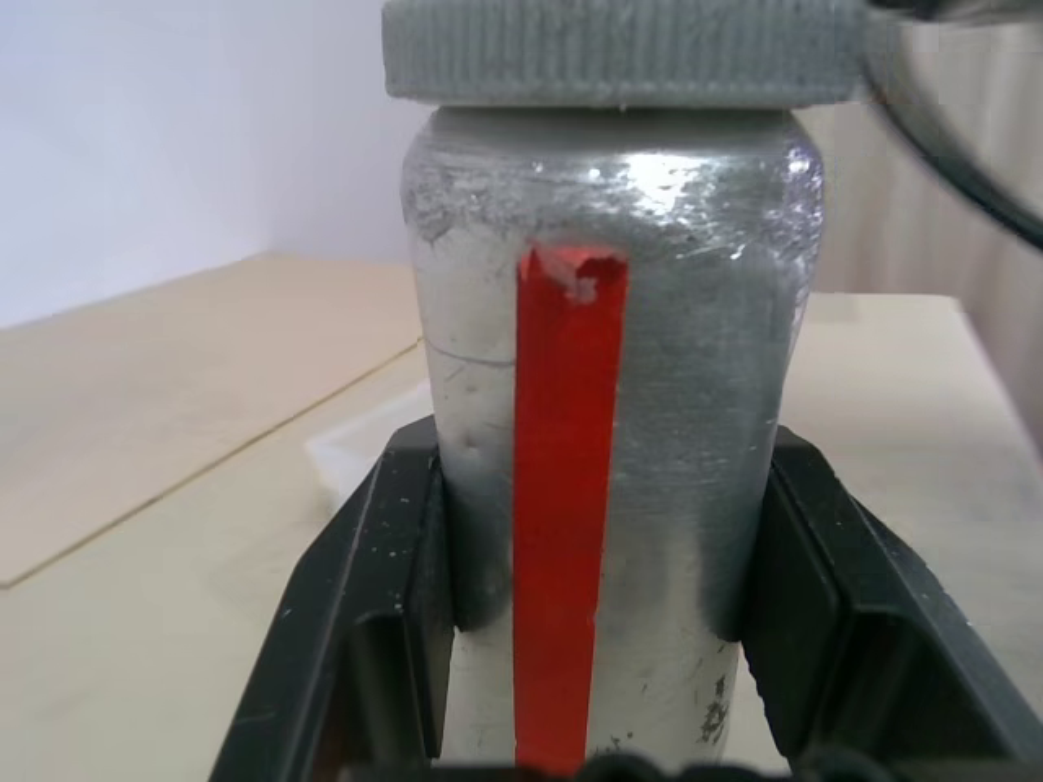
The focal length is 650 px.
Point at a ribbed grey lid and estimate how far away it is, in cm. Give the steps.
Pixel: (453, 52)
Edges: (383, 53), (859, 53)
Span in the image = 859 - 383 = 476 px
Physical span ≈ 4.4 cm
Distance = focal length * physical span / span in the image = 650 * 4.4 / 476 = 6.0 cm
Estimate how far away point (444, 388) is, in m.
0.070
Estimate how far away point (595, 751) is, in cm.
8.2
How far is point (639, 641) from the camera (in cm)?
7.5
